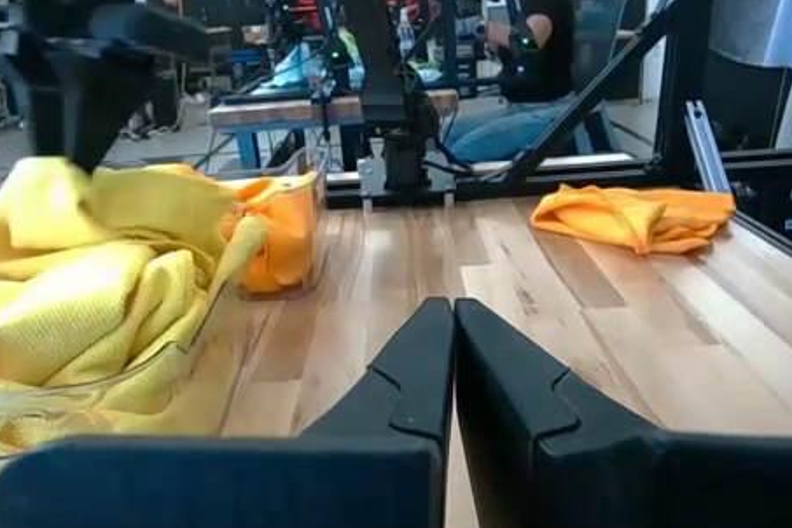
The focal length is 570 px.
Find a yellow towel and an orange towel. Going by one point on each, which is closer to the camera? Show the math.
Yellow towel: at (72, 313), depth ≈ 26.7 cm
Orange towel: at (666, 221), depth ≈ 56.1 cm
Depths: 26.7 < 56.1
Closer: yellow towel
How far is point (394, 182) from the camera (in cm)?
74.6
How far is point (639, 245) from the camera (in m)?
0.543
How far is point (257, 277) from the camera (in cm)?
52.6
